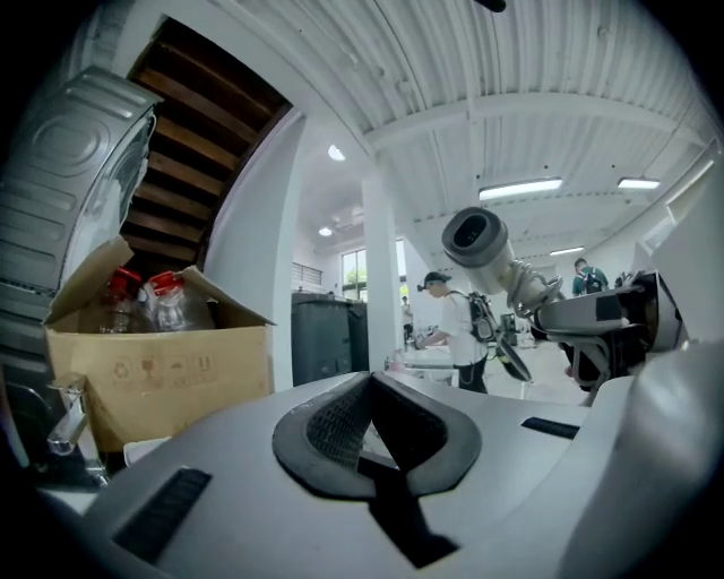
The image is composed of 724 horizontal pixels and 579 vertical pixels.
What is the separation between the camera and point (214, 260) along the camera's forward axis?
136.3 cm

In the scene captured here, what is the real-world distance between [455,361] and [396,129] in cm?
208.1

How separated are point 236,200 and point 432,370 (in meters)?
2.20

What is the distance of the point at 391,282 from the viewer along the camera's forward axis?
1364 mm

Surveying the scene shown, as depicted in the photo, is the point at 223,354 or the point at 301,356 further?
the point at 301,356

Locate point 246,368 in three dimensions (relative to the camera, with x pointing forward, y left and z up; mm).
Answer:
(353, 301, -199)

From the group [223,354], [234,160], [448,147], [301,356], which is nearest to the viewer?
[223,354]

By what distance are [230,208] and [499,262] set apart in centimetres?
215.5

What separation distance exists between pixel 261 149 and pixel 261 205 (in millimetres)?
1001

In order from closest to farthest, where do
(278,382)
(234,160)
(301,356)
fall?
(278,382) → (301,356) → (234,160)

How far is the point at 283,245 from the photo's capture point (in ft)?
2.53

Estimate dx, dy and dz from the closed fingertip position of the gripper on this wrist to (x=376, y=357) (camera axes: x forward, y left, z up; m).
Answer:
(1.209, -0.065, -0.505)

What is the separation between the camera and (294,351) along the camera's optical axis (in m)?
0.94

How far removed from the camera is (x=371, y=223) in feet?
5.06

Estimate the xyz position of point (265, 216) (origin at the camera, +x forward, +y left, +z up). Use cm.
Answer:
(88.0, 59.7, 42.4)

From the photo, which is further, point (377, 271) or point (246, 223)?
point (377, 271)

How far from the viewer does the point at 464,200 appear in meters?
2.35

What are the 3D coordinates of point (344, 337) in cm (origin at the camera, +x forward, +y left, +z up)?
(125.3, 16.9, -36.9)

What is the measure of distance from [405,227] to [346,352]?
2.21 meters

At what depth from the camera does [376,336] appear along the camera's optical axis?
1.35m

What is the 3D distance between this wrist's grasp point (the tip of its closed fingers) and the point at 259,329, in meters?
0.40

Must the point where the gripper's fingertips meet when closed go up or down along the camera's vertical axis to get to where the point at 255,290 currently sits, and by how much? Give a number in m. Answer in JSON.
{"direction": "up", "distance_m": 0.045}

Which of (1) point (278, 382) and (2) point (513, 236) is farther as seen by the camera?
(2) point (513, 236)

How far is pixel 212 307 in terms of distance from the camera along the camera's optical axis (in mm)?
569

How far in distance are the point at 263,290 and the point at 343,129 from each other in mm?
1386

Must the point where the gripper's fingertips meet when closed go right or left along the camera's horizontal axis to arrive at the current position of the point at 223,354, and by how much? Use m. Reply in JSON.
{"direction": "left", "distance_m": 0.333}

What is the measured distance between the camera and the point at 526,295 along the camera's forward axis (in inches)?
5.91
